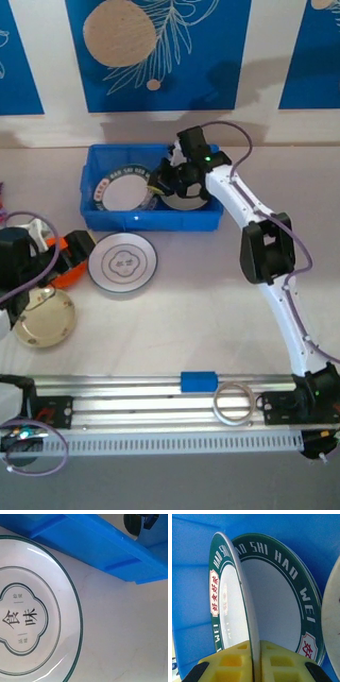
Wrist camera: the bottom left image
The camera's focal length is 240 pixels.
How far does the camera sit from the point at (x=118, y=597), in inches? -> ~16.8 in
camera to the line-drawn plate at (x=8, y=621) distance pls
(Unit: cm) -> ~25.1 cm
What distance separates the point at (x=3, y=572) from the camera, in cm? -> ~25.7 cm
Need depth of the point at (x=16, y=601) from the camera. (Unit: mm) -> ~262 mm
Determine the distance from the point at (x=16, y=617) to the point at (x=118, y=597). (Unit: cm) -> ~21.5 cm
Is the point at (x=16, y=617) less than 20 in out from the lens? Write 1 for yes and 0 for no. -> 1
